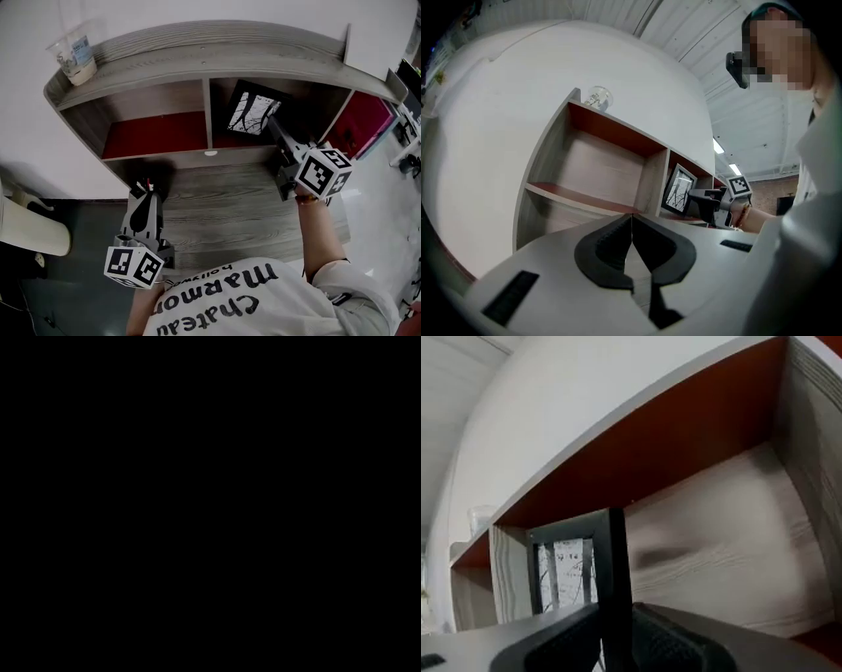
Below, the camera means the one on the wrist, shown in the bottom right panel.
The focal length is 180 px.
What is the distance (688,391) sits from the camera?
9.9 cm

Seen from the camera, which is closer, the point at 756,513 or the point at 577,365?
the point at 756,513

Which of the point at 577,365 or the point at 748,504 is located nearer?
the point at 748,504

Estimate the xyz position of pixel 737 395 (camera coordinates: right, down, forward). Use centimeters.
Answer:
(7.4, -7.5, 10.9)

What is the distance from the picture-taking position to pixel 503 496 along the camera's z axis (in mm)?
431

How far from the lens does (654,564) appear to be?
218 millimetres

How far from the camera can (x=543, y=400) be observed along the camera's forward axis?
1.408ft

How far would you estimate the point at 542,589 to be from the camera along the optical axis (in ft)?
0.42

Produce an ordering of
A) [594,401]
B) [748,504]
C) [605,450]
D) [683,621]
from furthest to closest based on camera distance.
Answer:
[594,401] > [748,504] > [605,450] > [683,621]

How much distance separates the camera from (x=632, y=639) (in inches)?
3.74

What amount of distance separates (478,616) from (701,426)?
0.55 m

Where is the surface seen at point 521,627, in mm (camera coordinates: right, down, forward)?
(-48, 55, 62)

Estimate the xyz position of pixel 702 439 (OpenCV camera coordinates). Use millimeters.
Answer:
(61, -55, 150)

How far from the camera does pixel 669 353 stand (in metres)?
0.26

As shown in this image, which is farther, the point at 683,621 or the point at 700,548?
the point at 700,548

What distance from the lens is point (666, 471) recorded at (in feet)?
0.61

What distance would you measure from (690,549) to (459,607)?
493 millimetres

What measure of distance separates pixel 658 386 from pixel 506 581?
22.8 centimetres

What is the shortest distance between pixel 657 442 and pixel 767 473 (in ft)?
0.43

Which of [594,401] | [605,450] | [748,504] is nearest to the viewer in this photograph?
[605,450]

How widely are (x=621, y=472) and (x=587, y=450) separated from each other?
47 mm

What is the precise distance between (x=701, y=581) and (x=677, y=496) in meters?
0.10

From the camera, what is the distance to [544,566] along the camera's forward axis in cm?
13.0
